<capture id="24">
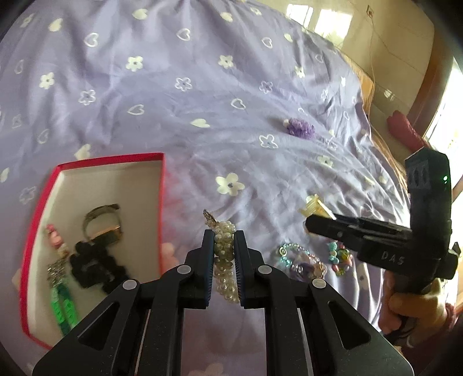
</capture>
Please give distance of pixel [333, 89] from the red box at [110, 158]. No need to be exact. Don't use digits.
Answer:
seventy-three centimetres
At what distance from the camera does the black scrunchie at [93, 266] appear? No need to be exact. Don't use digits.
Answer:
fourteen centimetres
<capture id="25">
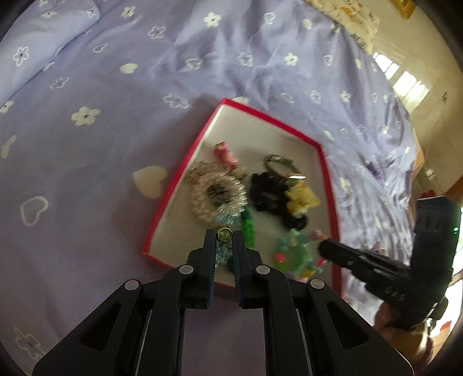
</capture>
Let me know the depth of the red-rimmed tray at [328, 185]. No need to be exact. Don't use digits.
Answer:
twenty-five centimetres
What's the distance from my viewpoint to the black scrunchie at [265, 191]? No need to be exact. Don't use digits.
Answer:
twenty-one centimetres
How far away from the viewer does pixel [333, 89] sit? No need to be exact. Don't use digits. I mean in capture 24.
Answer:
fifty centimetres
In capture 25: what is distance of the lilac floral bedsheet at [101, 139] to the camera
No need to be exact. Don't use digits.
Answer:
seventeen centimetres
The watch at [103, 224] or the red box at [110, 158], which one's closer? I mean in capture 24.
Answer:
the watch
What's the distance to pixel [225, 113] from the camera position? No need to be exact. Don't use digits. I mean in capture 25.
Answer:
thirty centimetres
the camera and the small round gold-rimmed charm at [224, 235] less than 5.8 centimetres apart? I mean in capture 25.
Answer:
no
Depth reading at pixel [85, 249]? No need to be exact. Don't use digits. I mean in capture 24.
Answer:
fifteen centimetres
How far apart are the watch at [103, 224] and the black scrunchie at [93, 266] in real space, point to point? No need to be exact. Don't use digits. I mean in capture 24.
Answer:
seven centimetres
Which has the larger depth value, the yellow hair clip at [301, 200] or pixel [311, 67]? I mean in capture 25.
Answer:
pixel [311, 67]
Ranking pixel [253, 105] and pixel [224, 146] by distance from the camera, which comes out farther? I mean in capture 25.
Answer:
pixel [253, 105]
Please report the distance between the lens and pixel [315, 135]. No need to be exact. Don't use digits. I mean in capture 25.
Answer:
thirty-six centimetres
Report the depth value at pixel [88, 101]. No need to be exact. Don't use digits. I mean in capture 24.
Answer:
twenty-nine centimetres
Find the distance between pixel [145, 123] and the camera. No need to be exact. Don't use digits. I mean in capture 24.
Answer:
thirty-one centimetres
